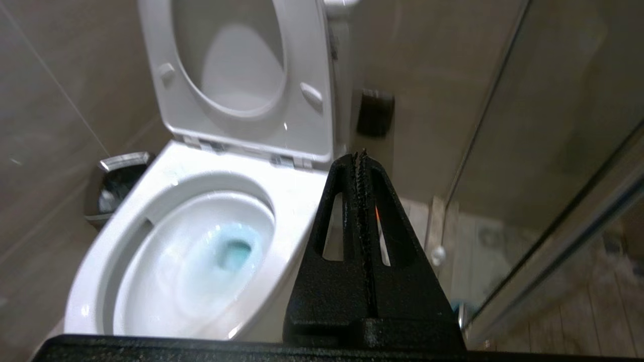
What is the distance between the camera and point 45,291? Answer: 33.8 in.
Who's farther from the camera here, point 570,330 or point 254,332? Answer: Point 570,330.
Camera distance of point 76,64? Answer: 31.7 in.
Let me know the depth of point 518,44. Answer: 26.4 in.
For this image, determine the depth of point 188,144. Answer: 29.8 in.
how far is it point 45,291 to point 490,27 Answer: 50.1 in.
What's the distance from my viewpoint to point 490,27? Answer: 27.3 in.
